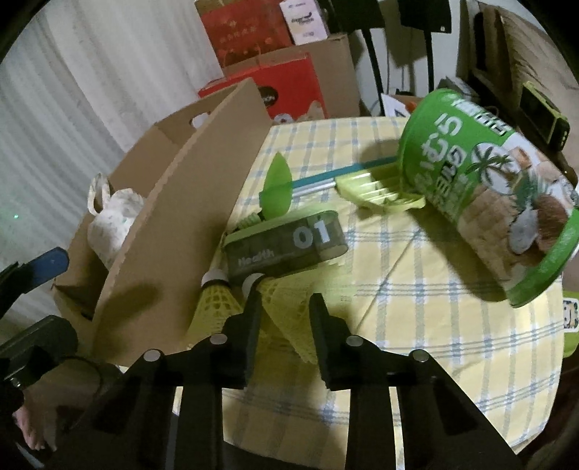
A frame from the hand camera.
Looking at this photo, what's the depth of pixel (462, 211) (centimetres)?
10.9 cm.
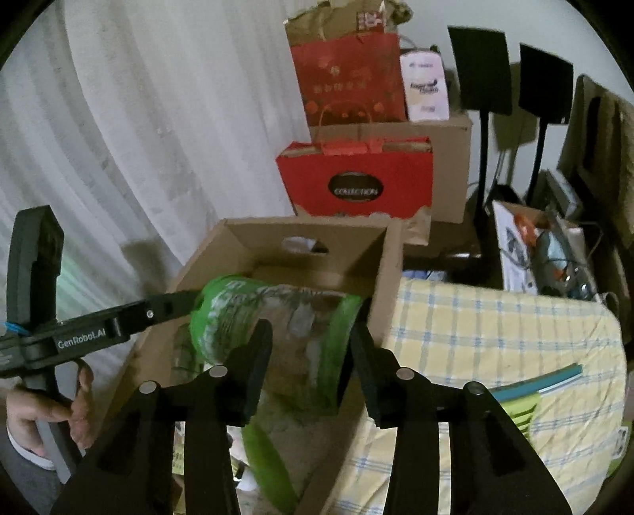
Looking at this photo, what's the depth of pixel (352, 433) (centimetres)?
11.2 cm.
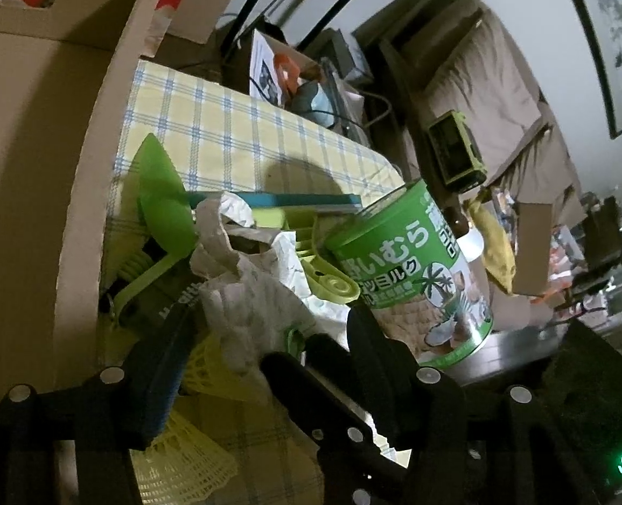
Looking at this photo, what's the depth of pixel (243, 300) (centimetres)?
13.6 cm.
